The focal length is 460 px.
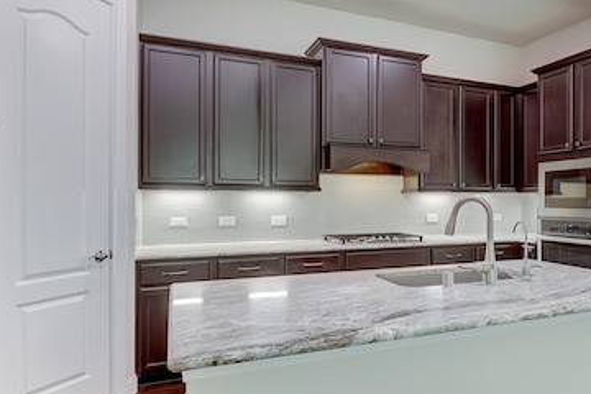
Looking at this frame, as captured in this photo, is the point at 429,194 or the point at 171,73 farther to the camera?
the point at 429,194

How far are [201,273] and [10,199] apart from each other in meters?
1.21

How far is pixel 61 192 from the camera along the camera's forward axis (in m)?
2.83

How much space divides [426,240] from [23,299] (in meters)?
2.89

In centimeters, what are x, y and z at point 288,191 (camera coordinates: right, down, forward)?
(-3, -5, 394)

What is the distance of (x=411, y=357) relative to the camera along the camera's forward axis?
152 centimetres

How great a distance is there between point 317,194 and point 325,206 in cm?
13

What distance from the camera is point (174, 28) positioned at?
13.0 ft

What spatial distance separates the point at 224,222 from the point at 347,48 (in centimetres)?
179

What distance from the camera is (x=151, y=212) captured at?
12.7ft

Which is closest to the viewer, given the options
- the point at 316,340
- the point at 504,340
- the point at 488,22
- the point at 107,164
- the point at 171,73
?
the point at 316,340

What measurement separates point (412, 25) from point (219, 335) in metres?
4.12

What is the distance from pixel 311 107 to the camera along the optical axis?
387 cm

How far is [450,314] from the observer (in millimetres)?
1390

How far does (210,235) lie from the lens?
157 inches

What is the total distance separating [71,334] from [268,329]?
1.96 m

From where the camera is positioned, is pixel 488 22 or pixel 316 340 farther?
pixel 488 22

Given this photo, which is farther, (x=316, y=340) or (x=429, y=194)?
(x=429, y=194)

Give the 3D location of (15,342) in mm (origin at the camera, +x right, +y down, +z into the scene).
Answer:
(-1357, 727, 2646)

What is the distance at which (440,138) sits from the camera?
423 cm

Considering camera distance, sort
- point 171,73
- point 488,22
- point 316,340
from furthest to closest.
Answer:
point 488,22 → point 171,73 → point 316,340

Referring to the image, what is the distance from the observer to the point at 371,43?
4.42 metres

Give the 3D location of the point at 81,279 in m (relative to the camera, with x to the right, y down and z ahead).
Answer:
(-1.18, 0.47, 2.93)
